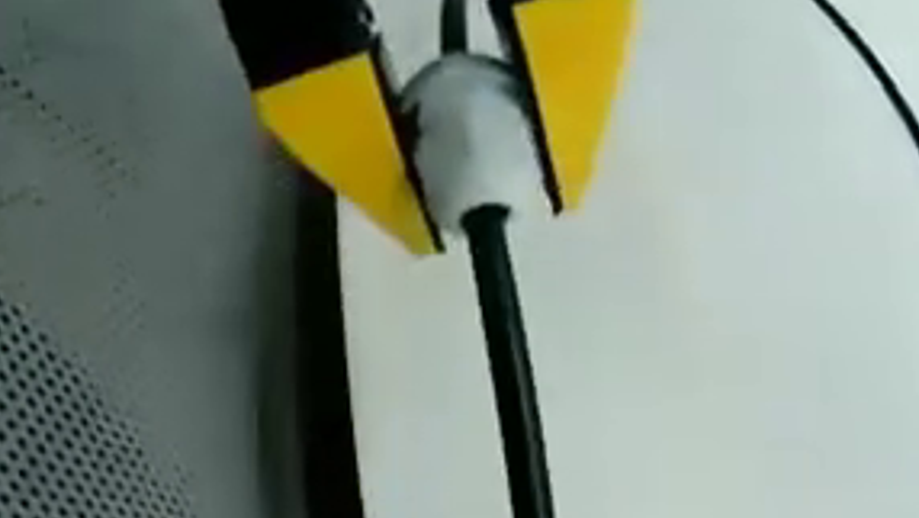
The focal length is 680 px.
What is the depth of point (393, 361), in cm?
20.7
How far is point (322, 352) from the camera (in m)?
0.21
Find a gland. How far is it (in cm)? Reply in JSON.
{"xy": [461, 123], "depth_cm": 10.3}
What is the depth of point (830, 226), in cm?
28.5
